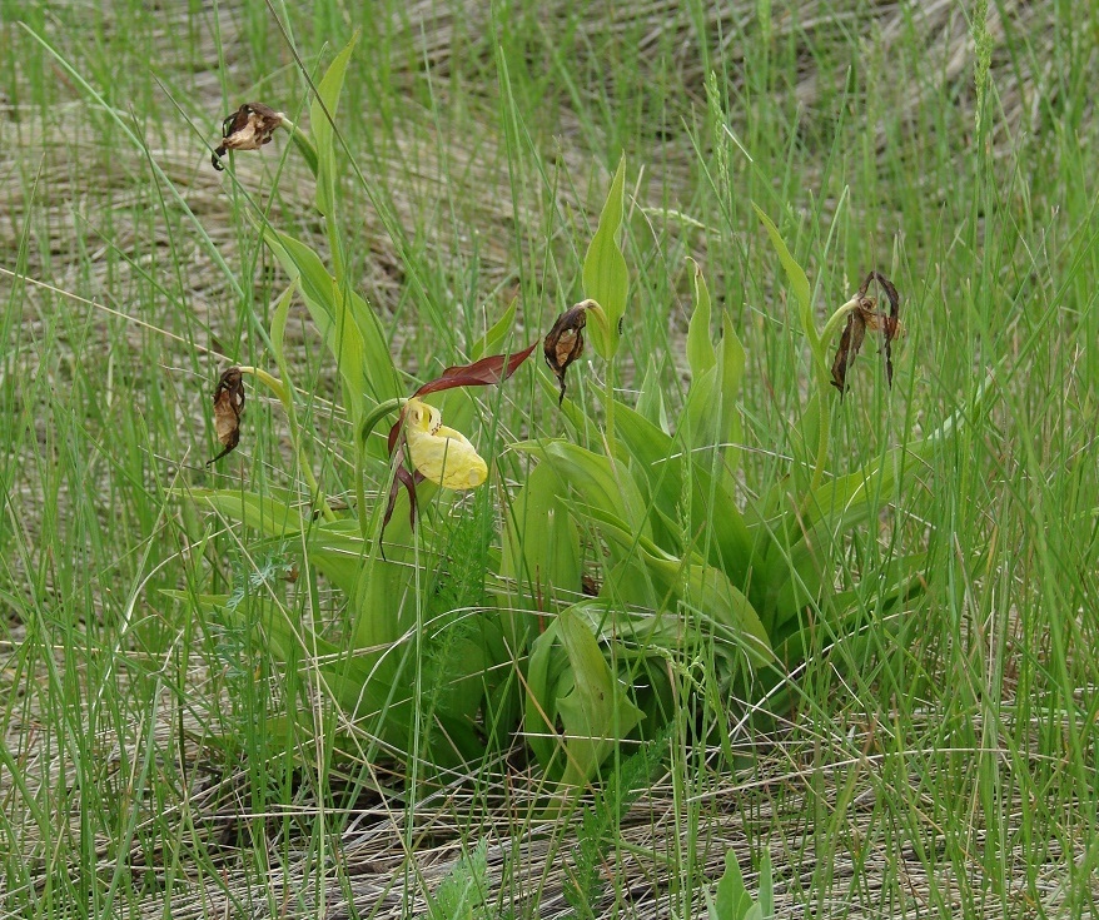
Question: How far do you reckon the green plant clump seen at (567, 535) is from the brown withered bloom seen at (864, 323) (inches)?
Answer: That's roughly 7.1 inches.

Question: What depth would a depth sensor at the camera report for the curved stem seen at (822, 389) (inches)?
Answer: Maybe 35.5 inches.

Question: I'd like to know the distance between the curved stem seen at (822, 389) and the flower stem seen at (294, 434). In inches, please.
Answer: 10.3 inches

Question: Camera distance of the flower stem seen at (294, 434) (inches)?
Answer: It's 36.3 inches away.

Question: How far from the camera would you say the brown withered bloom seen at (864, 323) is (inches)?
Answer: 34.4 inches, roughly.

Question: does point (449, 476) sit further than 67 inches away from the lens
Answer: No

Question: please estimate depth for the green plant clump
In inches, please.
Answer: The depth is 36.4 inches.

